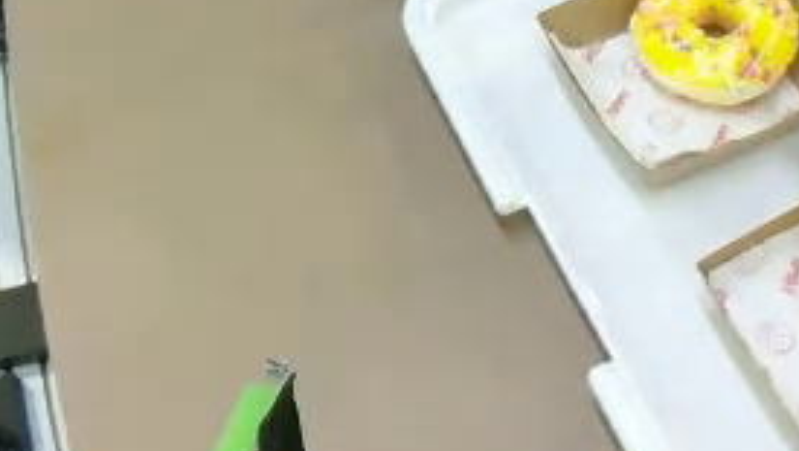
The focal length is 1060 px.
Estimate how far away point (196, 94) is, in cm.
62.1
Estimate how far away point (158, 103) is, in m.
0.618
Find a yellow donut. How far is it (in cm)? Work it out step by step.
Position in the image: (716, 30)
Edges: (631, 33), (797, 33)
Size in pixels = 797 - 631 = 166 px
Real size ≈ 9.3 cm
Depth = focal length × real size / size in pixels = 1060 × 9.3 / 166 = 59.4 cm
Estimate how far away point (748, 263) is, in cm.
51.2
